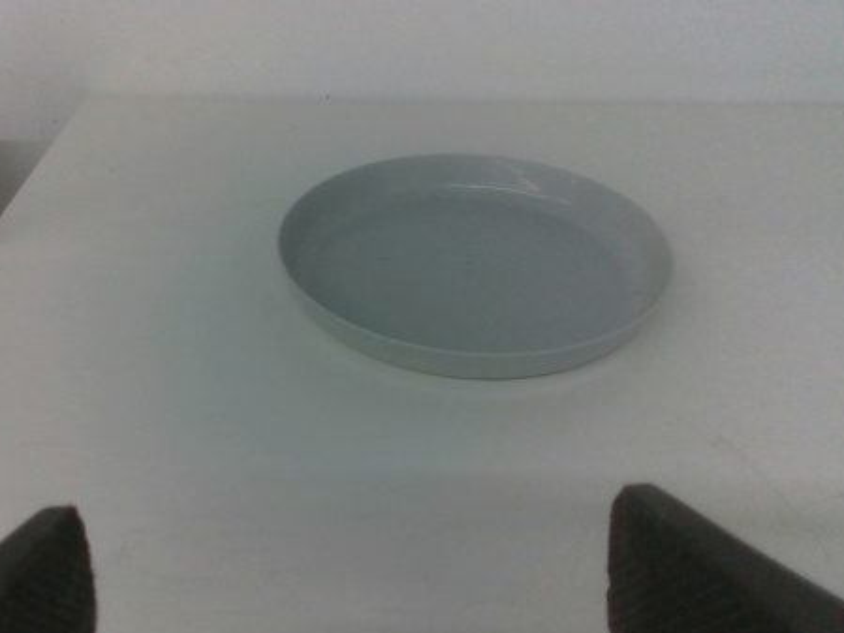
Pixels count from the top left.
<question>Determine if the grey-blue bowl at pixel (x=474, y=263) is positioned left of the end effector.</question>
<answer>No.</answer>
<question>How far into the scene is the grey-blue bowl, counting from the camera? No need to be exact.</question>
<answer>423 millimeters.</answer>
